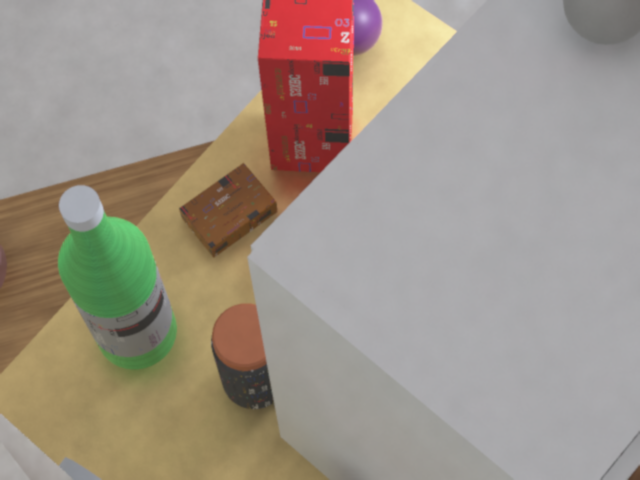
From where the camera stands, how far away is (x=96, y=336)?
123.4cm

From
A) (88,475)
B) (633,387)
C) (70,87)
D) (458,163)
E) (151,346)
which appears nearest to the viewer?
(633,387)

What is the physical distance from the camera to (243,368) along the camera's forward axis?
3.828 feet

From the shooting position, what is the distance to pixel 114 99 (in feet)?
7.604

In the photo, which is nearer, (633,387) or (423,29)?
(633,387)

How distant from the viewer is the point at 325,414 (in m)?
1.049

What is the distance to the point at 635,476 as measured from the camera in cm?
109.2

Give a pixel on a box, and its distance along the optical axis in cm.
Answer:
(228, 210), 133.0 cm

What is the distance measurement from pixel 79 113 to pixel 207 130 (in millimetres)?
214

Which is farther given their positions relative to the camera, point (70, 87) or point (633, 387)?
point (70, 87)

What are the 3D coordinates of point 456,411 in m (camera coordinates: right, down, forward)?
(0.079, 0.099, 0.815)

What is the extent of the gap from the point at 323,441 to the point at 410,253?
0.331 metres

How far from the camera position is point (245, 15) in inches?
93.40

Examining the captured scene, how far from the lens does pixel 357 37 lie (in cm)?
136.8

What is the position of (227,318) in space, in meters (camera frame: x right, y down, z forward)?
(-0.077, 0.066, 1.177)

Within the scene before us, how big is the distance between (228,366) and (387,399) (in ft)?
1.080

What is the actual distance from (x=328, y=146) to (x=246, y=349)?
0.242 metres

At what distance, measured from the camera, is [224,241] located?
1325mm
